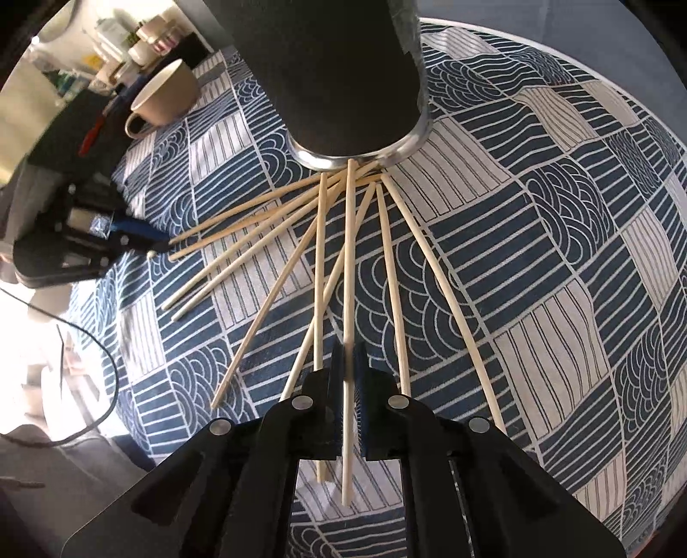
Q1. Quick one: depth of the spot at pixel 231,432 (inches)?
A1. 2.5

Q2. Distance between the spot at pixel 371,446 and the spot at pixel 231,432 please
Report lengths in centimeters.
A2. 4.0

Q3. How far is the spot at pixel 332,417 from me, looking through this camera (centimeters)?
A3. 7.3

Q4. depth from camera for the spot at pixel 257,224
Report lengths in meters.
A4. 0.184

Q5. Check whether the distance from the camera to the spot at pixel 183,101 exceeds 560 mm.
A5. No.

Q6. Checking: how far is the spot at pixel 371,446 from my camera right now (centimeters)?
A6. 6.4

